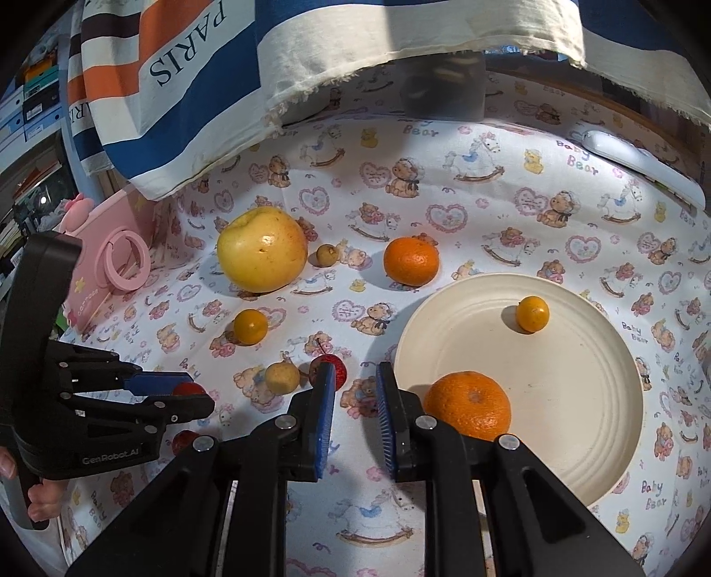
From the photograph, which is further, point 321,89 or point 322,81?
point 321,89

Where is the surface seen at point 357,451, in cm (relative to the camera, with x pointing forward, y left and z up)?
(14.5, -0.1, -9.1)

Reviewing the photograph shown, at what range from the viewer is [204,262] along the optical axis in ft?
1.080

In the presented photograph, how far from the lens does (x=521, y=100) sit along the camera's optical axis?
197 mm

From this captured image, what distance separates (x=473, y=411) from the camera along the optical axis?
113 millimetres

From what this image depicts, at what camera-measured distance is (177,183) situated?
9.28 inches

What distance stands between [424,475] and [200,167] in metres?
0.297

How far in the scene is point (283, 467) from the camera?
6.2 centimetres

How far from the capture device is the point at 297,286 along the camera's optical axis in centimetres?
26.7

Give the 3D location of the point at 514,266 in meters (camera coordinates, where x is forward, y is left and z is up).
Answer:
(0.226, -0.151, 0.032)

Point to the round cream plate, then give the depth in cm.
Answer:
[578,391], 14.0 cm

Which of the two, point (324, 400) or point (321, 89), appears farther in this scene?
point (321, 89)

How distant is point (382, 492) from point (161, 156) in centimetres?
38.5

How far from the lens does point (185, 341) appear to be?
0.738 feet

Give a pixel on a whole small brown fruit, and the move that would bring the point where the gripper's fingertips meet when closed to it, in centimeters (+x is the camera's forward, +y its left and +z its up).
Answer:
(327, 255), offset (14.6, 3.0, 8.1)

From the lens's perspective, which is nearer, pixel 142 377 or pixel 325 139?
pixel 142 377

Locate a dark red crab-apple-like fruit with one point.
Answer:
(340,369)

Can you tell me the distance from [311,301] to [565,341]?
0.747 feet

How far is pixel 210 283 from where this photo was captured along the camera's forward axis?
290 millimetres

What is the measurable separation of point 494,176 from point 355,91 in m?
0.220
